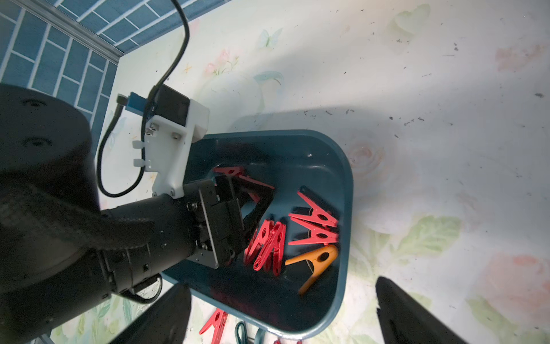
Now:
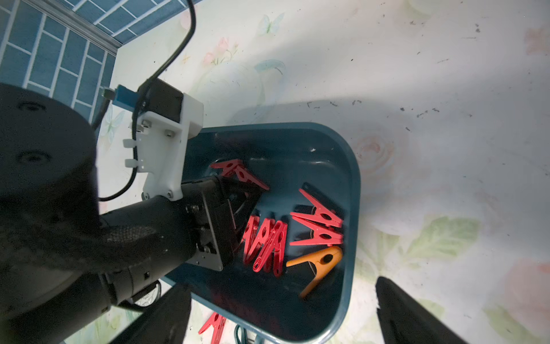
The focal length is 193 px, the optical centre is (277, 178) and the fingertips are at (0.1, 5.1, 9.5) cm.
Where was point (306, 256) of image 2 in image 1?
[304, 255]
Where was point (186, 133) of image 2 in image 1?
[191, 136]
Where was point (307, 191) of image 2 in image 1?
[304, 193]
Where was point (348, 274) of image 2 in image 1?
[342, 270]
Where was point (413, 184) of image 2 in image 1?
[402, 186]
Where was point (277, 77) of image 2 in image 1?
[276, 87]
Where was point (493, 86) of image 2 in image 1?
[471, 98]
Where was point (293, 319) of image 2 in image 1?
[291, 313]
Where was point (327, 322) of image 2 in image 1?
[323, 314]
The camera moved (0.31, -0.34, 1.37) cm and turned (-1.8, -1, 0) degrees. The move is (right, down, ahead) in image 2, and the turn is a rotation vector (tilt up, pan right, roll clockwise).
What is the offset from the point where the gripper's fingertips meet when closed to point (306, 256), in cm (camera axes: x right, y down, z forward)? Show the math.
Same point in image 1: (304, 255)
Lens distortion: small
With the camera's turn undone = (304, 255) rotated by (1.8, 1, 0) degrees = (307, 248)
Parallax in y = 248 - 256 = -8 px, too small to triangulate
Depth by eye ≈ 20.2 cm
Right of the camera ≈ 3.0 cm
Down from the camera ≈ 7.6 cm
Offset = (right, down, depth) - fingertips = (3.0, 7.6, 20.2) - (0.1, 5.1, 9.5) = (2.9, 2.5, 10.7) cm
Between the fingers? no
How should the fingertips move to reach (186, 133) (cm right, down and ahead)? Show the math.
Same point in image 1: (191, 136)
Lens distortion: small
With the camera's turn undone = (191, 136) rotated by (1.8, 1, 0) degrees = (194, 130)
Parallax in x = 194 - 186 = 8 px, too small to triangulate
Depth by eye ≈ 16.0 cm
Right of the camera ≈ -7.5 cm
Down from the camera ≈ -3.5 cm
Offset = (right, down, depth) - fingertips = (-7.5, -3.5, 16.0) - (0.1, 5.1, 9.5) = (-7.6, -8.6, 6.5) cm
Between the fingers? no
